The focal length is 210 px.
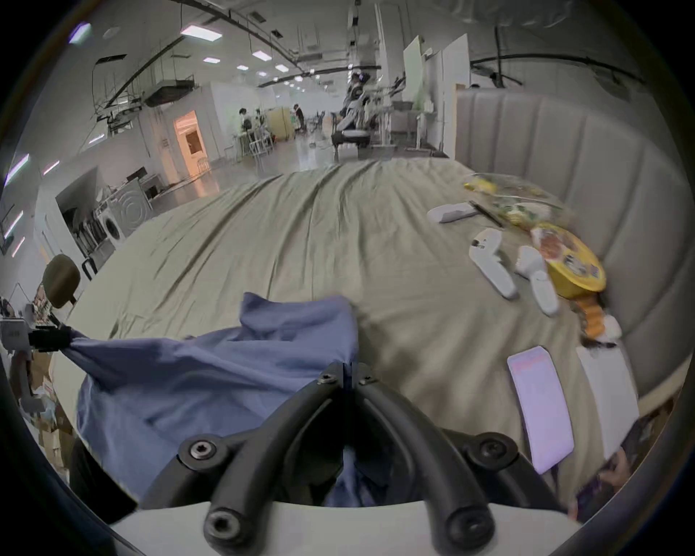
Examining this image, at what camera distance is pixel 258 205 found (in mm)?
580

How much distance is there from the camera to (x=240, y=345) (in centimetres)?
21.2

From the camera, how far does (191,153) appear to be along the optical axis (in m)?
4.673

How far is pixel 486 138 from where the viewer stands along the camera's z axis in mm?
493

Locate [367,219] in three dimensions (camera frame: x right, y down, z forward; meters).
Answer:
(0.043, -0.131, 0.442)

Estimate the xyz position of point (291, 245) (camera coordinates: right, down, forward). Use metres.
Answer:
(-0.113, -0.065, 0.402)

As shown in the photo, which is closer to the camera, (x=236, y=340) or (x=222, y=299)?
(x=236, y=340)

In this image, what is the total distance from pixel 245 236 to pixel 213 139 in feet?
23.397

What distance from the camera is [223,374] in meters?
0.190

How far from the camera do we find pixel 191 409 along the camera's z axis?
16.6 centimetres

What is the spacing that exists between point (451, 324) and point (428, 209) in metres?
0.311

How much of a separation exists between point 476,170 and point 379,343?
2.531 ft

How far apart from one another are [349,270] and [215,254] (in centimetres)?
32.9

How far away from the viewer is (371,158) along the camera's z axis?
8.918 feet

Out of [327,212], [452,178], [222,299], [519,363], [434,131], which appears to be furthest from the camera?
[434,131]

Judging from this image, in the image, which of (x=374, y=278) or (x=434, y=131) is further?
(x=434, y=131)

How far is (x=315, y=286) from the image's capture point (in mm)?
318

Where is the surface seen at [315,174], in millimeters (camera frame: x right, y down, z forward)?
(-126, -410, 739)

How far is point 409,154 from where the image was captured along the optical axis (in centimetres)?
279.5

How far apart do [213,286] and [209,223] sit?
1.128 ft

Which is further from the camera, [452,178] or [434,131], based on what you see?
[434,131]

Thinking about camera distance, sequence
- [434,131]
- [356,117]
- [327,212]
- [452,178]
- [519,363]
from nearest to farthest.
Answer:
[519,363] < [327,212] < [452,178] < [434,131] < [356,117]

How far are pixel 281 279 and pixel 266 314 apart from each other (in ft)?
0.312
